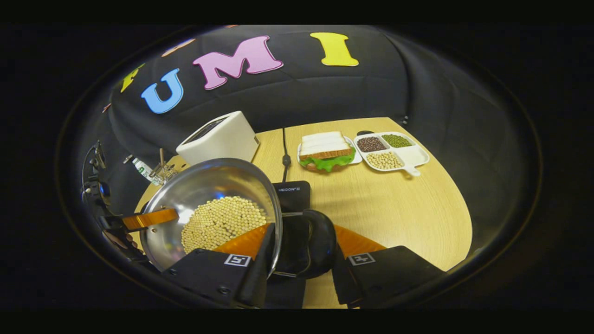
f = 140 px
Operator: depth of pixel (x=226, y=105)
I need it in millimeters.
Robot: ~481 millimeters.
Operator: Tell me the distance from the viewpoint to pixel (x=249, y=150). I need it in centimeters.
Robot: ~37.2 centimeters.
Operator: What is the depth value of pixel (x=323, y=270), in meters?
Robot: ~0.083 meters.
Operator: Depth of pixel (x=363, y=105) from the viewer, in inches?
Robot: ~18.7 inches.
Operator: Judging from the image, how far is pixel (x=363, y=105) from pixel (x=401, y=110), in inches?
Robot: ~9.2 inches.
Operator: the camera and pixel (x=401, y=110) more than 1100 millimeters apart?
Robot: No.
